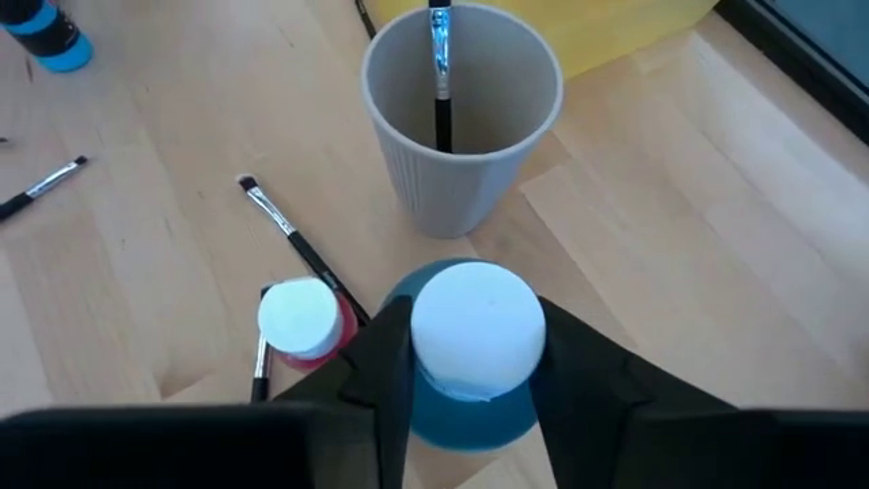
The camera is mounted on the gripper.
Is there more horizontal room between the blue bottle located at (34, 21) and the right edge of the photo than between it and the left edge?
Yes.
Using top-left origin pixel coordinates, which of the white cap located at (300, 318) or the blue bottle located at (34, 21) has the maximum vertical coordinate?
The white cap.
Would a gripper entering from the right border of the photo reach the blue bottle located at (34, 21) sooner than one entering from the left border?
No.
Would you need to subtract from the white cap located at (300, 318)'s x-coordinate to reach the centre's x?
No.
